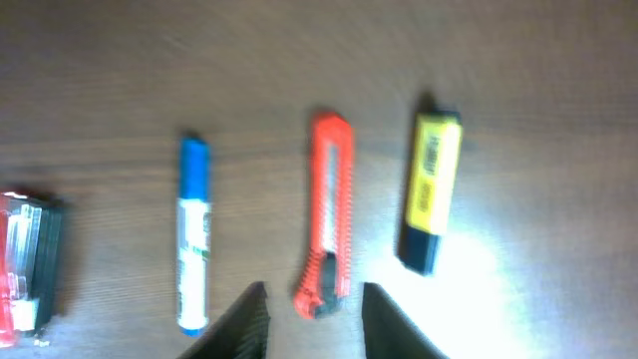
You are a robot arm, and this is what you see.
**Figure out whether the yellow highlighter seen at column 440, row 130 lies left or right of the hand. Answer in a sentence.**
That's right.

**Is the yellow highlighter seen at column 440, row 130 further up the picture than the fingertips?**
Yes.

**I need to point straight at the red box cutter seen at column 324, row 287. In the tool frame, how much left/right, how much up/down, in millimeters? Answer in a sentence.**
You'd move 5 mm right and 97 mm down.

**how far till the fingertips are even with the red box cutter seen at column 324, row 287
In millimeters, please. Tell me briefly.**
Close to 107 mm.

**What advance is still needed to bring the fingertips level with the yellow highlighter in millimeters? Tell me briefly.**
About 131 mm, forward only.

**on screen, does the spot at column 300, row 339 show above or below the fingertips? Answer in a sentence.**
In the image, the spot at column 300, row 339 is below the fingertips.

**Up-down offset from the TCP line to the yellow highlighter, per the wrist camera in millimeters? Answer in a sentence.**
Jog 13 mm up.

